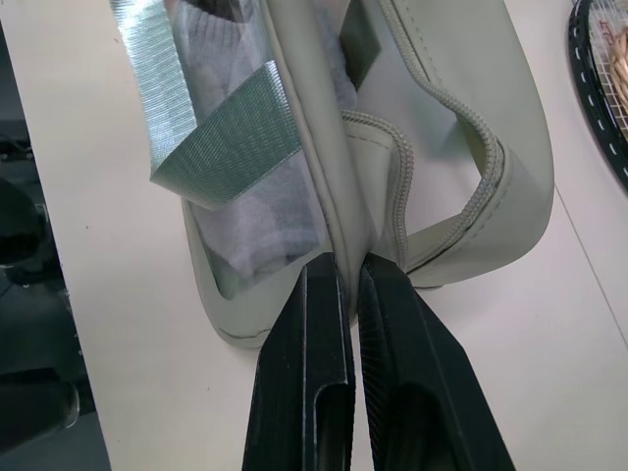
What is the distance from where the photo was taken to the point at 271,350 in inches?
2.61

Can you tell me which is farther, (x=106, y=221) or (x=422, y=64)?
(x=106, y=221)

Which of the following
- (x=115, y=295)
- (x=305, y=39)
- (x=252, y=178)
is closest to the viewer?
(x=305, y=39)

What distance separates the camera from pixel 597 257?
0.334 metres

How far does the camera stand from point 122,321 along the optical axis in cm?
19.6

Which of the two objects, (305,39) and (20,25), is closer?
(305,39)

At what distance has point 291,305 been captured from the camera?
74mm

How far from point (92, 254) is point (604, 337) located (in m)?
0.376

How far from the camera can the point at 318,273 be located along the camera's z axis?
80 millimetres

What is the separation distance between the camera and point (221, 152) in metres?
0.112

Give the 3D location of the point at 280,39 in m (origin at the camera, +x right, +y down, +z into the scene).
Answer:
(-0.006, -0.043, 0.085)

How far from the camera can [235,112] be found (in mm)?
97

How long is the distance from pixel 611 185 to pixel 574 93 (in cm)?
9.9

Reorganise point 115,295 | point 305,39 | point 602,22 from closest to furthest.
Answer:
point 305,39, point 115,295, point 602,22

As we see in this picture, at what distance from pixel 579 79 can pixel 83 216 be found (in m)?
0.446

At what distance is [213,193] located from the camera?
133mm

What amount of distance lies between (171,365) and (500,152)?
0.179 meters

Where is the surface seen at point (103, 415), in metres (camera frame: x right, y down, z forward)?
(-0.097, 0.086, 0.184)

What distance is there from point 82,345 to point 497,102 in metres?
0.203

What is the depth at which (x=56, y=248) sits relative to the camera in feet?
0.641

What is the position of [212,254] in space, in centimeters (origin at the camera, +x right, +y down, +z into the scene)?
(-4.4, 0.9, 18.0)

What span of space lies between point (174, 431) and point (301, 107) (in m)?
0.176
